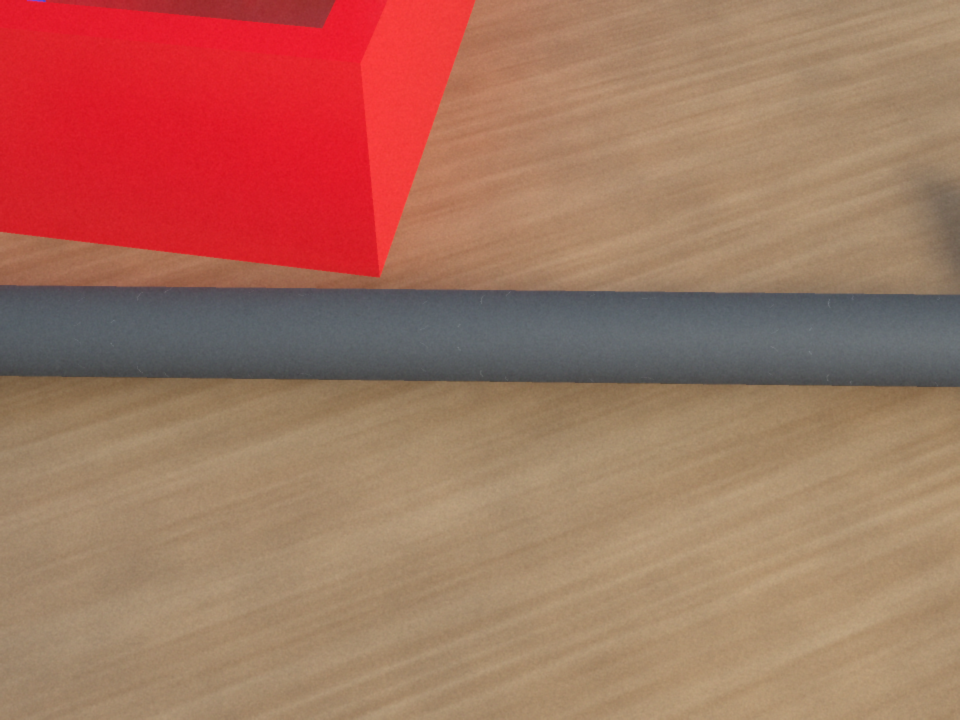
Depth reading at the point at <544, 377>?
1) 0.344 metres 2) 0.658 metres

1

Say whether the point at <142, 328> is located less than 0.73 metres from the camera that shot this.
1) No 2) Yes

2

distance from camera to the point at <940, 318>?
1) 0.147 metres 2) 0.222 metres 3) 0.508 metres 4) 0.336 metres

4

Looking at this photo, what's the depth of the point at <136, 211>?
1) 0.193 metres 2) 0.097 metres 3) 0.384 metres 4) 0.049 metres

3

